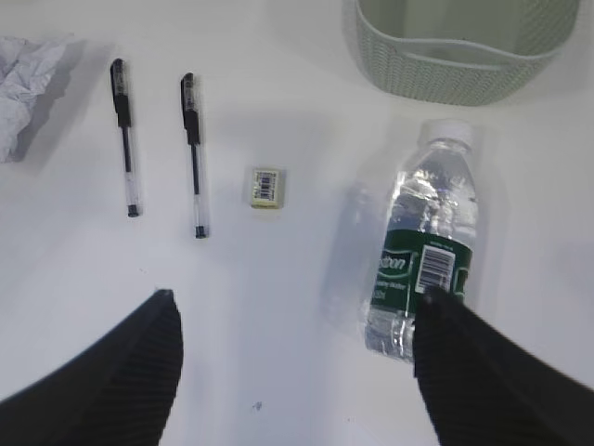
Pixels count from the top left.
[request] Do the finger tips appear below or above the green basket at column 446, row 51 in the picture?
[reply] below
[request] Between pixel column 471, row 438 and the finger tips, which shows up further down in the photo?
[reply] pixel column 471, row 438
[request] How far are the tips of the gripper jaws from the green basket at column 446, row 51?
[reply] 24.2 centimetres
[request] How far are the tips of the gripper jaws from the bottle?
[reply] 21.1 centimetres
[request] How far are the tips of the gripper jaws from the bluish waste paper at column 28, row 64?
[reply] 38.4 centimetres
